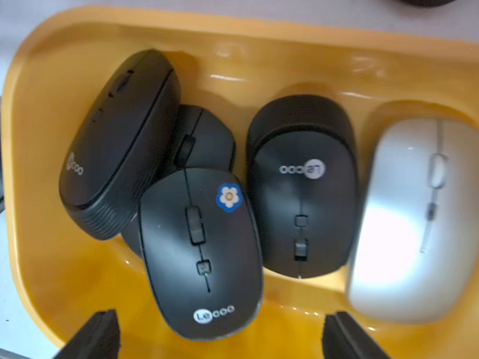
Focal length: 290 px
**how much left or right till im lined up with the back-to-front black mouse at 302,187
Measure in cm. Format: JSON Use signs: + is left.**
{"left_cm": -3.6}

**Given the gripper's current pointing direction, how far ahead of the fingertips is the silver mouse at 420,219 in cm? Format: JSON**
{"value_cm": 5.7}

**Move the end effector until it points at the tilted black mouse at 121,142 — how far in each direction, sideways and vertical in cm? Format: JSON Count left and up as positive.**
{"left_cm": 5.3, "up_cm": 3.3}

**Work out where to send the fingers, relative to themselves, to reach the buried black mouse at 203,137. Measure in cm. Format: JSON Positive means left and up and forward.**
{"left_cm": 1.5, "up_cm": 2.7, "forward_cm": 8.8}

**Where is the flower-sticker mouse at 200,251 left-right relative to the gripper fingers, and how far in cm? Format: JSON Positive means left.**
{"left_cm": 1.5}

